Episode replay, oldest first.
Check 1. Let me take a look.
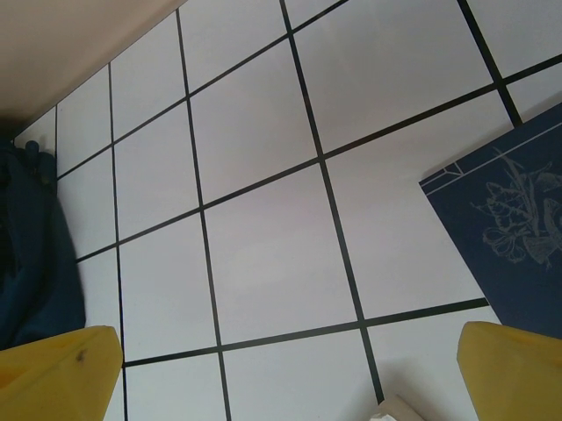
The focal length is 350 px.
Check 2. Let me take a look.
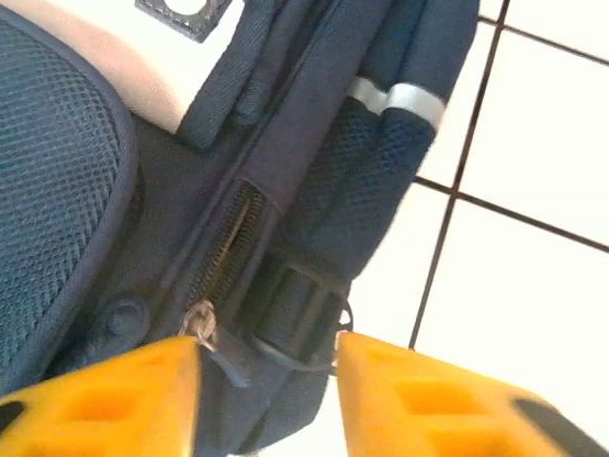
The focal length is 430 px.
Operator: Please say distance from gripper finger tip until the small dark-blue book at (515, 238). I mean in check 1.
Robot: approx. 0.119 m
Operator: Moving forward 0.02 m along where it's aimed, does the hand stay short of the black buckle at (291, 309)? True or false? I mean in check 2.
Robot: true
